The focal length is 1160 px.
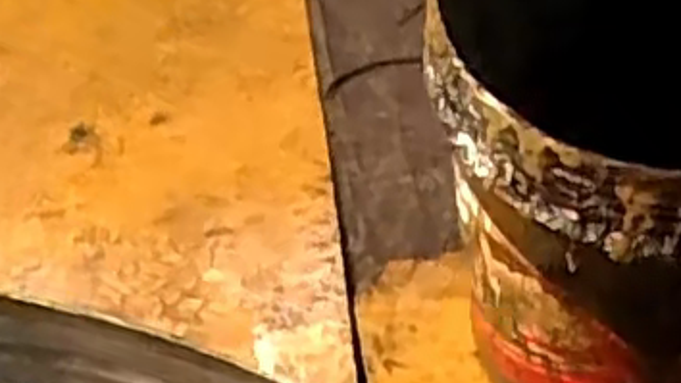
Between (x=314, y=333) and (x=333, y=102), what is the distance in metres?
0.225

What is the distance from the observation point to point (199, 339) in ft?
2.988

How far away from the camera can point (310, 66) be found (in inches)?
40.50

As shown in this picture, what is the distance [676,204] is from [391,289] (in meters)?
0.362

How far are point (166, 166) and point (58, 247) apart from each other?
106 millimetres

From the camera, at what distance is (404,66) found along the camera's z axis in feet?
3.266

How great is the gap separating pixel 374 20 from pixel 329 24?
1.61 inches

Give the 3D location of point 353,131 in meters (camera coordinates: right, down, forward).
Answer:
(0.011, -0.050, 0.989)

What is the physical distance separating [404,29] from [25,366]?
56.6 centimetres

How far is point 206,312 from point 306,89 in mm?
215

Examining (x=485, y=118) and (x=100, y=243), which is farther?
(x=100, y=243)

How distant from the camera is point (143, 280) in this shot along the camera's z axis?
94.1 cm

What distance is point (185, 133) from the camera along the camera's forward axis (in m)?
1.008

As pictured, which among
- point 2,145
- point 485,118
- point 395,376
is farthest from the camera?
point 2,145

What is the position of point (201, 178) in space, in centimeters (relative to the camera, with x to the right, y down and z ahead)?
(-11.3, -1.2, 98.0)

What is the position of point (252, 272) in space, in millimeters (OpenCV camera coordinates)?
(-66, 62, 923)

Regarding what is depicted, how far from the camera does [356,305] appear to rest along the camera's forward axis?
88.6 cm

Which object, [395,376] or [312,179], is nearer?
[395,376]

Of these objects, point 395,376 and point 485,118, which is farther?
point 395,376

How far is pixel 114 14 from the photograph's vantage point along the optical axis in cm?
110.3

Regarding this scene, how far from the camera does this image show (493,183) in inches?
24.29

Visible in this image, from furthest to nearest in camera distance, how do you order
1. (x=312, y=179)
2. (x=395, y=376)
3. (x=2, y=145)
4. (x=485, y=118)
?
(x=2, y=145)
(x=312, y=179)
(x=395, y=376)
(x=485, y=118)

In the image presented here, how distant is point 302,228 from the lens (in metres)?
0.931
